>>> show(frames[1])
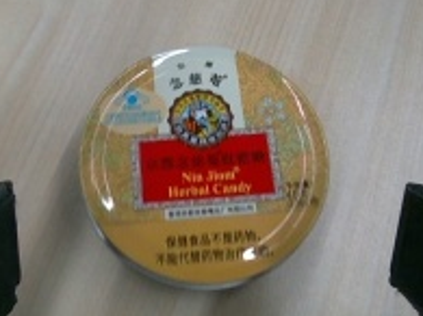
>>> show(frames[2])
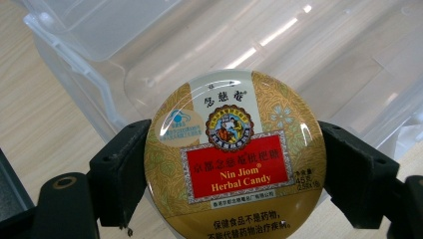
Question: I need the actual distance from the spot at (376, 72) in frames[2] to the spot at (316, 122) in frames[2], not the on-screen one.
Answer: The distance is about 19.0 centimeters.

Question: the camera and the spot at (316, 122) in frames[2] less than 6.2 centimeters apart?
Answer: No.

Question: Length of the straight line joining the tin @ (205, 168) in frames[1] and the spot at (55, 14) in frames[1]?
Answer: Close to 8.6 centimeters.

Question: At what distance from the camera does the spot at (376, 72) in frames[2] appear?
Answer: Maybe 21.6 centimeters.

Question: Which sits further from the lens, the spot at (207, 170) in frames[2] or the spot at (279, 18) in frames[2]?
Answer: The more distant is the spot at (279, 18) in frames[2].

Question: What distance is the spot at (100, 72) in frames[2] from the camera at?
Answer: Roughly 23.4 centimeters from the viewpoint.

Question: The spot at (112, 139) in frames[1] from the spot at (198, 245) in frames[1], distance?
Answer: About 3.8 centimeters apart.

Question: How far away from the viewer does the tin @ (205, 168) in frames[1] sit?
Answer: 13.2 centimeters.

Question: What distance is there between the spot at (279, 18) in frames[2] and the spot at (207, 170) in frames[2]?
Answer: It comes to 21.3 centimeters.

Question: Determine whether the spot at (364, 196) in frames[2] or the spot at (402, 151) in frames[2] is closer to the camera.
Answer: The spot at (364, 196) in frames[2], by the look of it.

